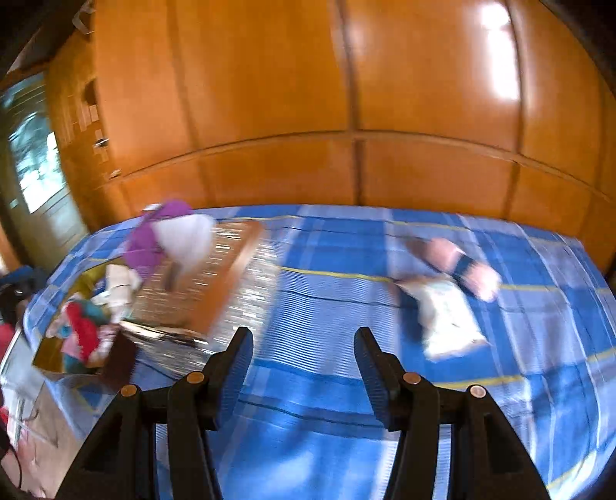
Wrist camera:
How much farther the spot at <273, 153> is than the spot at <481, 379> from the camera: 29.4 cm.
The spot at <459, 225> lies at roughly 40.2 cm from the camera.
Between the spot at <469, 341> and the spot at <285, 253>, the one lying at greater depth is the spot at <285, 253>.
The camera's distance to the spot at <233, 330> comes out to 18.9 cm.
In this image, the depth of the spot at <495, 323> is roughly 23.3 cm.
The distance from the spot at <481, 379> to the spot at <285, 253> is 33.5 cm.
